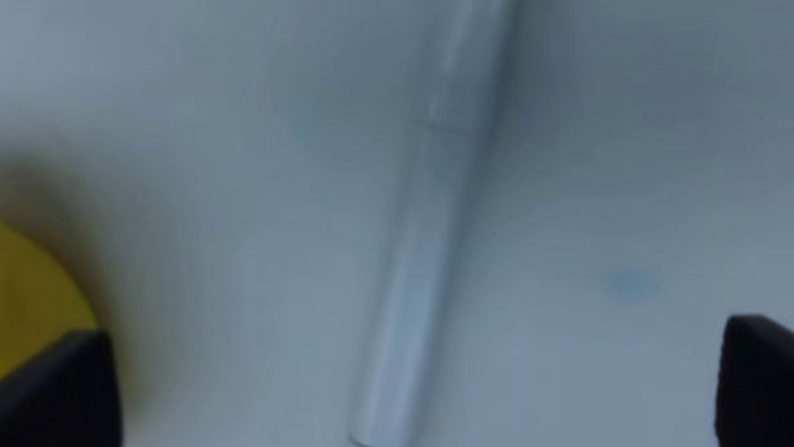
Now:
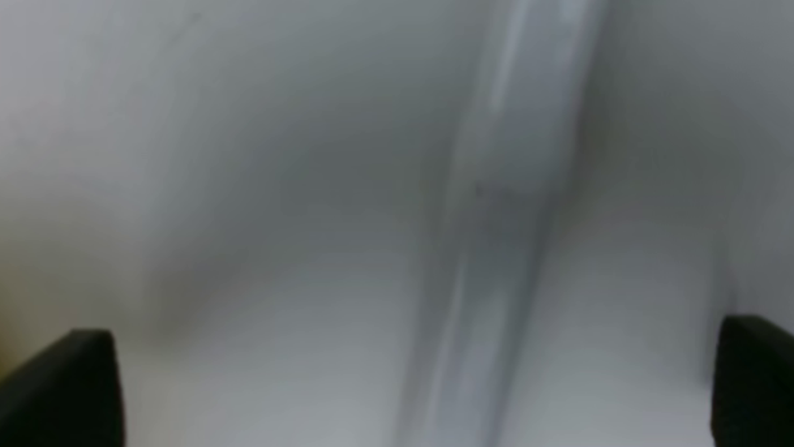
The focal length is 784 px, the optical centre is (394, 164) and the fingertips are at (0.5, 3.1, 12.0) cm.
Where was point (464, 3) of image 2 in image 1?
[420, 8]
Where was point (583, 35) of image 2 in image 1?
[498, 30]
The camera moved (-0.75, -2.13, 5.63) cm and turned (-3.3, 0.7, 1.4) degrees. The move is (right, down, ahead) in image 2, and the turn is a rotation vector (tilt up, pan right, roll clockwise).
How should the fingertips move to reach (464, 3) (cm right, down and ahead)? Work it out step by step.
Match in image 1: (420, 8)
Lens distortion: small
Corrected for the turn = (420, 8) rotated by (3.3, -0.7, -1.4) degrees = (406, -40)
Parallax in x = 406 - 464 = -58 px
Pixels from centre = 406 - 394 = 12 px
Depth = (focal length · move right - pixels from centre · move ahead) / parallax = (784 · (-0.75) - 12 · 5.63) / (-58) = (-588 - 67.56) / (-58) = -655.56 / (-58) = 11.3 cm
Right of the camera = (x - centre x) · depth / focal length = (464 - 394) · 11.3 / 784 = 1.0 cm
Down from the camera = (y - centre y) · depth / focal length = (3 - 164) · 11.3 / 784 = -2.3 cm
From the fingertips = (right, down, depth) - fingertips = (1.0, -2.3, 11.3) - (0.5, 3.1, 12.0) = (0.5, -5.4, -0.7) cm
Would closing now pinch that exact spot? no
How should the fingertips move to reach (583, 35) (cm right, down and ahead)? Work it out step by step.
Match in image 1: (498, 30)
Lens distortion: small
Corrected for the turn = (498, 30) rotated by (3.3, -0.7, -1.4) degrees = (486, -19)
Parallax in x = 486 - 583 = -97 px
Pixels from centre = 486 - 394 = 92 px
Depth = (focal length · move right - pixels from centre · move ahead) / parallax = (784 · (-0.75) - 92 · 5.63) / (-97) = (-588 - 517.96) / (-97) = -1105.96 / (-97) = 11.4 cm
Right of the camera = (x - centre x) · depth / focal length = (583 - 394) · 11.4 / 784 = 2.7 cm
Down from the camera = (y - centre y) · depth / focal length = (35 - 164) · 11.4 / 784 = -1.9 cm
From the fingertips = (right, down, depth) - fingertips = (2.7, -1.9, 11.4) - (0.5, 3.1, 12.0) = (2.2, -5.0, -0.6) cm
Would closing now pinch that exact spot? no
